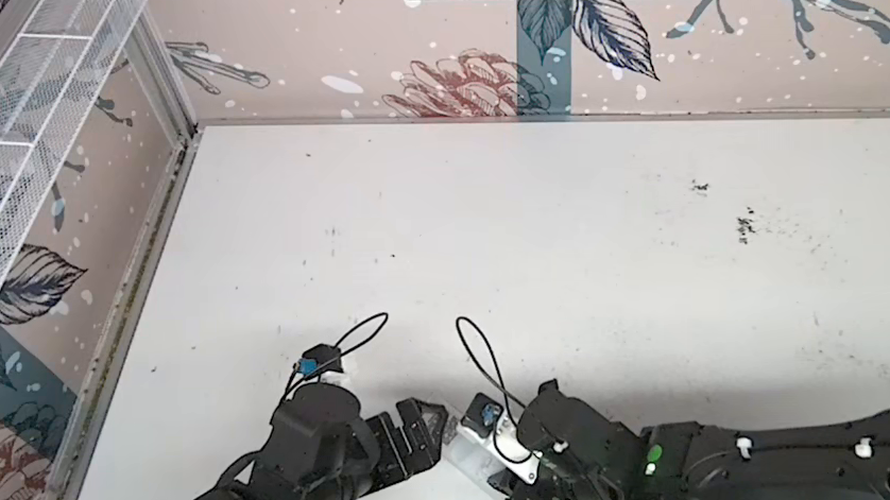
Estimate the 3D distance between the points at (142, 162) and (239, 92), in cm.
18.4
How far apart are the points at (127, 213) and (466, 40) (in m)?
0.575
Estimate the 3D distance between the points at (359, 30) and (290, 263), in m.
0.367
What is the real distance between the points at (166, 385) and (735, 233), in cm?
78.6
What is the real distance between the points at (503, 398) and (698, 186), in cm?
54.9
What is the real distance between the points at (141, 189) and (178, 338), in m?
0.316
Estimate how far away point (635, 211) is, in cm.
112.4
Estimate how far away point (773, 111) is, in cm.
129.9
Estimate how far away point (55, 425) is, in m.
0.956
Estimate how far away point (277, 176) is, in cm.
119.4
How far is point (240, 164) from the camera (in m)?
1.232
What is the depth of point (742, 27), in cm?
117.5
